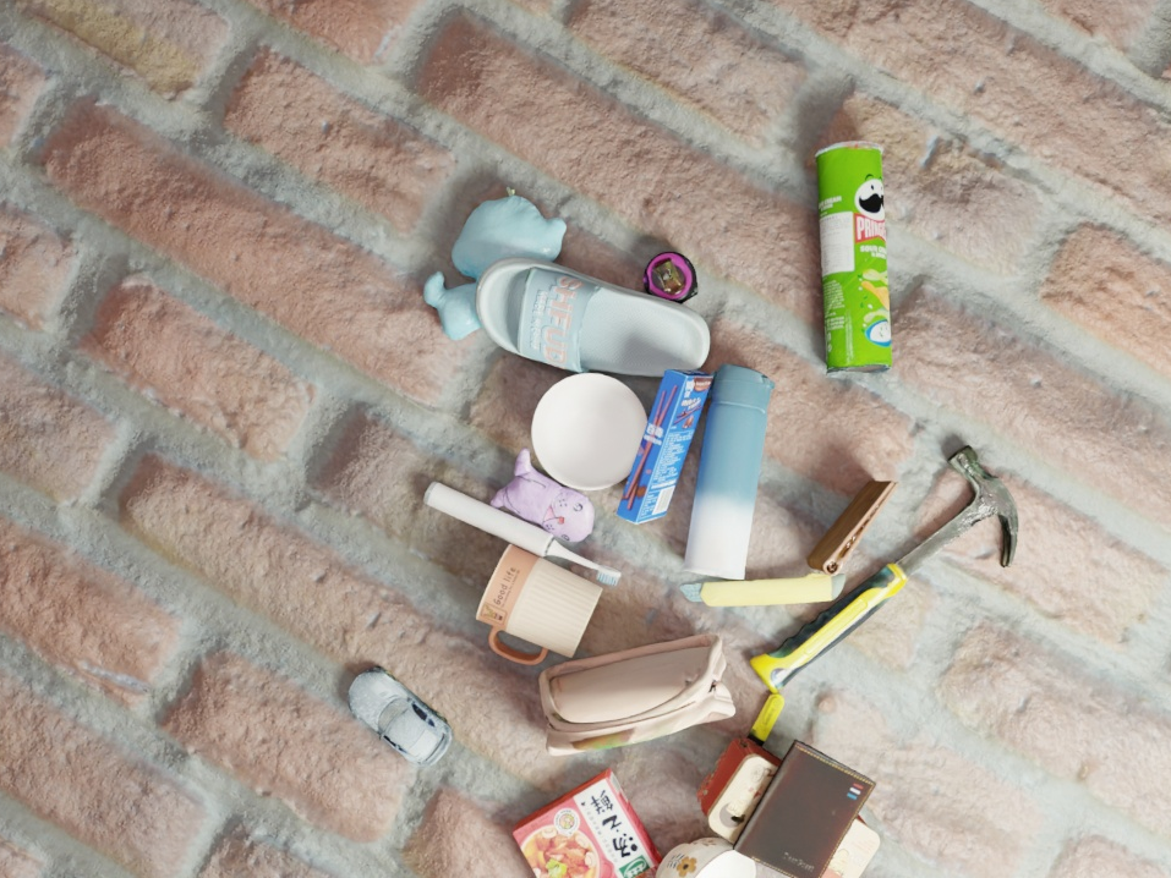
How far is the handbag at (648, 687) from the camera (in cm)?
106.0
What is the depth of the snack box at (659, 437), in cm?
113.3
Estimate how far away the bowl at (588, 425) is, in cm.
116.1
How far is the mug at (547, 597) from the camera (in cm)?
114.7
